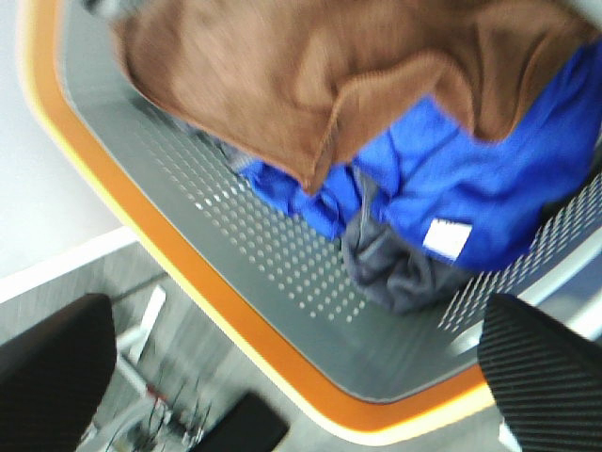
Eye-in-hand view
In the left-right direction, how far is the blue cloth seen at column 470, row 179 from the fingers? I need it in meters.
0.113 m right

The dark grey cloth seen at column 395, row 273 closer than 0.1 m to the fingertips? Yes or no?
no

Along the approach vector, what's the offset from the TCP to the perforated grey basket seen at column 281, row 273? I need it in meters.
approx. 0.206 m

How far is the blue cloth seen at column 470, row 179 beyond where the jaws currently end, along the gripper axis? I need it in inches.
approx. 7.2 in

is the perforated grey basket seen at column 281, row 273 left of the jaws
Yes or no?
yes

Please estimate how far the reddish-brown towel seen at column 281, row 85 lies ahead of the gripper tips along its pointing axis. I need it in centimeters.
approx. 22.7 cm

